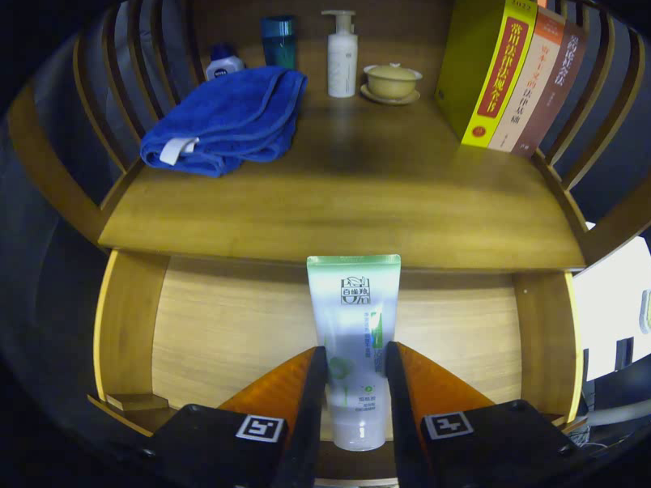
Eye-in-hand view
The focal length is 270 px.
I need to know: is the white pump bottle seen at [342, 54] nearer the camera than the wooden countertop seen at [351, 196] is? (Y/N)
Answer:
N
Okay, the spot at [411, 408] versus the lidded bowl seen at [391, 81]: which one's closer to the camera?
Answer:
The spot at [411, 408] is closest.
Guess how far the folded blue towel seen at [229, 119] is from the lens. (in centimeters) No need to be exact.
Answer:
Its depth is about 27 centimeters.
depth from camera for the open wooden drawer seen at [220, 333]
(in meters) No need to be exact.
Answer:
Maybe 0.30 meters.
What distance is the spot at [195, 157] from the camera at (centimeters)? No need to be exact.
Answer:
Maybe 28 centimeters.
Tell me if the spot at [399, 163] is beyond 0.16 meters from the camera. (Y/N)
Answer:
Y
